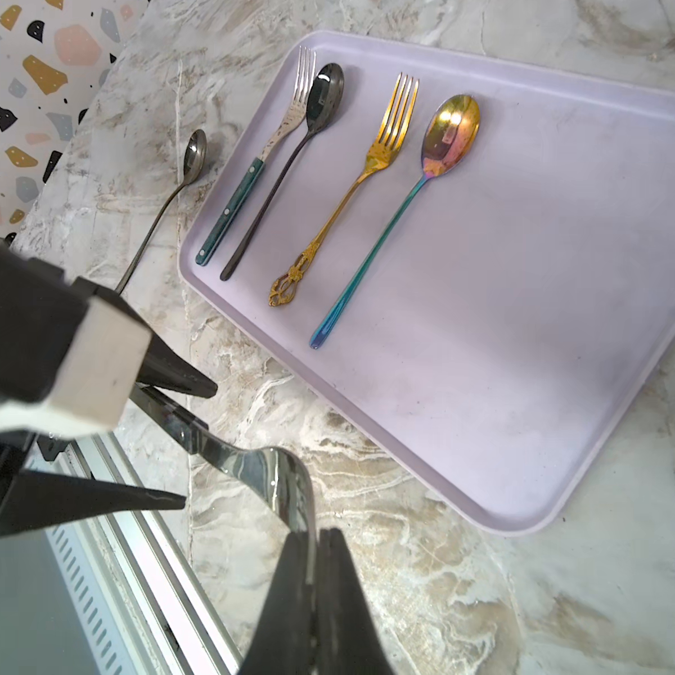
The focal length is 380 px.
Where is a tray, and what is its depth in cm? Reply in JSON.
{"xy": [544, 293], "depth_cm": 24.5}
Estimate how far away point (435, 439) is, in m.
0.257
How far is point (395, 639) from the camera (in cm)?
24.4
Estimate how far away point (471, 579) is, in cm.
23.3
